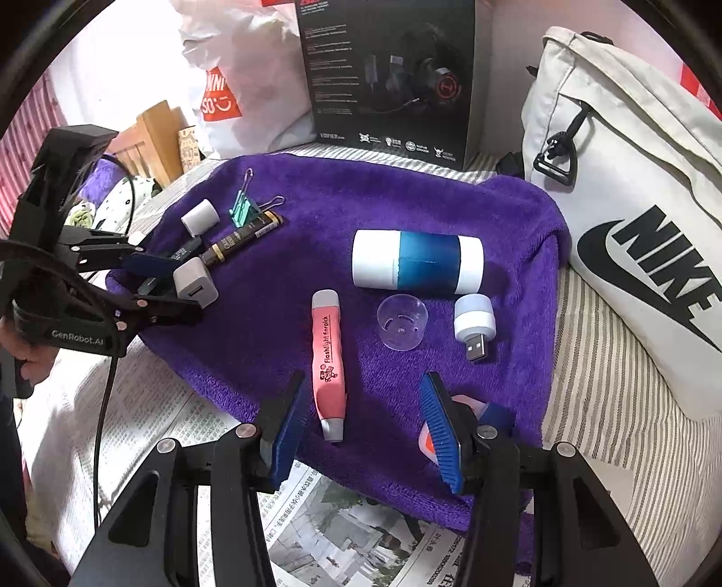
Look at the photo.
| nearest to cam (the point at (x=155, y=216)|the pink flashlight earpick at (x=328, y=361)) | The pink flashlight earpick at (x=328, y=361). |
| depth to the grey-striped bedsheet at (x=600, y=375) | 132 mm. |
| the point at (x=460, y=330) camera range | 139 mm. |
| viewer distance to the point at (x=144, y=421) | 135 mm. |
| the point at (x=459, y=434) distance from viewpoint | 73 mm. |
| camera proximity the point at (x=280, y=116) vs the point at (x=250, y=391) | The point at (x=250, y=391). |
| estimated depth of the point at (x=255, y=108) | 270 mm. |
